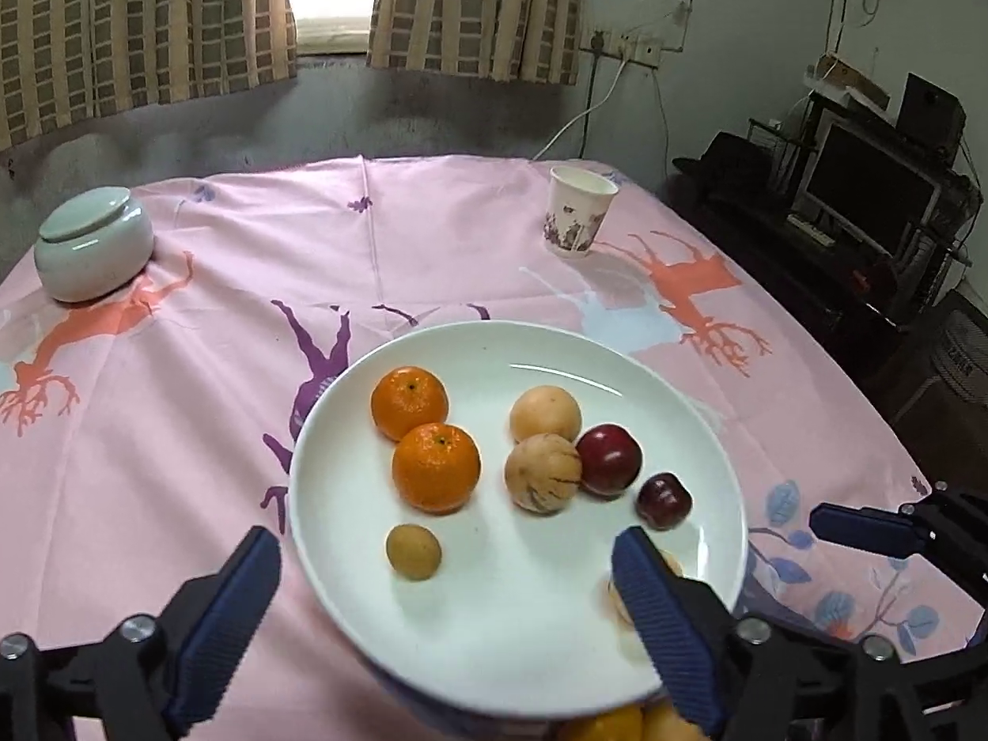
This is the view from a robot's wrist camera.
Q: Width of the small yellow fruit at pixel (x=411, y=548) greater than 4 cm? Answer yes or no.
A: no
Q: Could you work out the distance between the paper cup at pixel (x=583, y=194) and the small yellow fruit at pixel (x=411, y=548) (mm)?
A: They're about 373 mm apart.
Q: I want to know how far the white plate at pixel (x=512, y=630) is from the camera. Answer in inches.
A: The white plate at pixel (x=512, y=630) sits about 8.5 in away.
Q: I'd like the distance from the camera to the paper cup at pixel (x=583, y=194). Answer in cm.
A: Looks like 43.1 cm.
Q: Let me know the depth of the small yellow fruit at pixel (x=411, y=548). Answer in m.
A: About 0.220 m from the camera.
